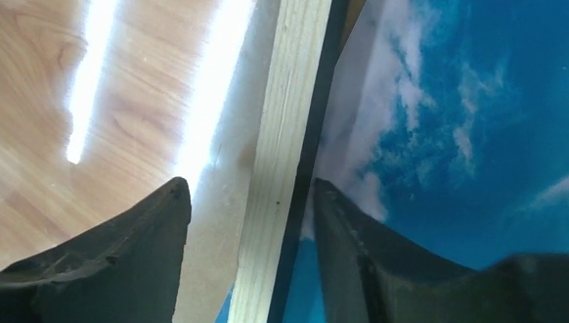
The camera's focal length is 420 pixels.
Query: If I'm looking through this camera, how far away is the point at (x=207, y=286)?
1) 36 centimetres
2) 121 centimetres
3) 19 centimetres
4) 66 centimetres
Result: 3)
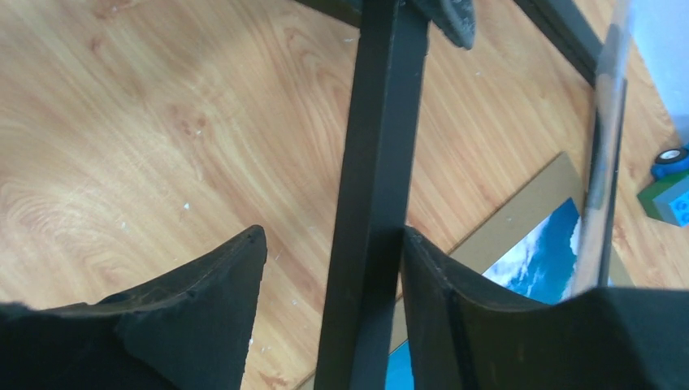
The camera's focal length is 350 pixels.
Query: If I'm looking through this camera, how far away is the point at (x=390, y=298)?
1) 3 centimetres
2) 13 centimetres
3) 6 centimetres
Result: 2)
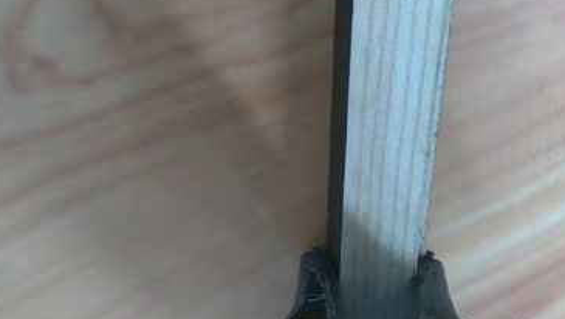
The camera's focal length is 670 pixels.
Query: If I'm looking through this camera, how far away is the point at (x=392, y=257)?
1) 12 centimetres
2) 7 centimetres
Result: 1)
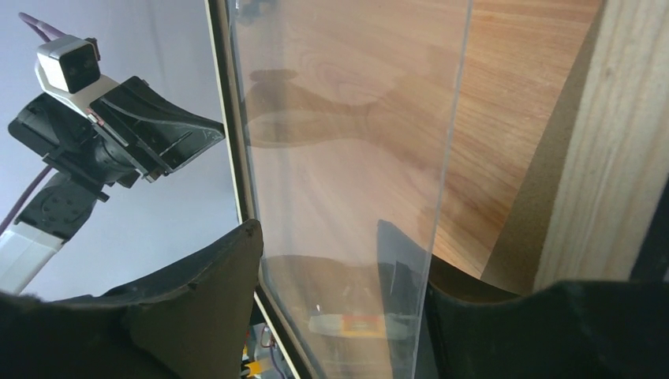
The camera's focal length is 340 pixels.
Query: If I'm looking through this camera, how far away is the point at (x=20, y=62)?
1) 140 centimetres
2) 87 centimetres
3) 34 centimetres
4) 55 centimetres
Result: 4)
